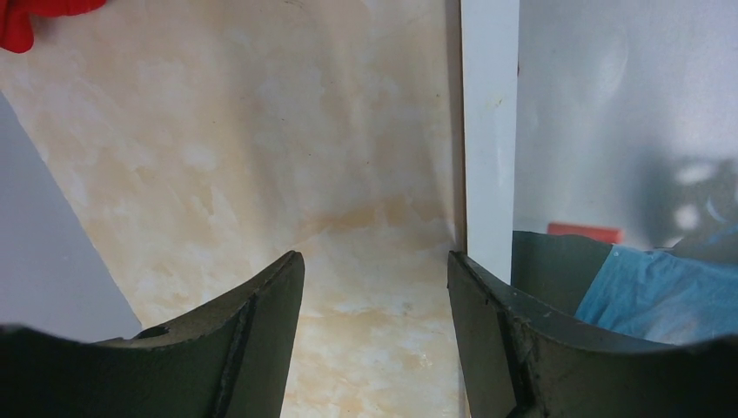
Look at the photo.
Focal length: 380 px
Can you estimate how far the surface at column 382, row 58 is from the surface at column 7, row 111? I need it in centimeters. Answer: ~18 cm
I want to know how far the surface at column 7, row 111 is from the camera. I need it in centimeters. Answer: ~17 cm
How much distance separates the camera from the surface at column 75, row 25? I need it in centimeters. Answer: ~15 cm
Depth check: is the surface at column 114, row 322 in front of the surface at column 22, row 128 from the camera's point of view? Answer: No
what is distance of the surface at column 215, row 37 to the camera
I need it in centimeters. Answer: ~13 cm
What's the 3D distance the surface at column 22, row 128 to the surface at column 75, row 25? I need it in centimeters. Answer: ~7 cm
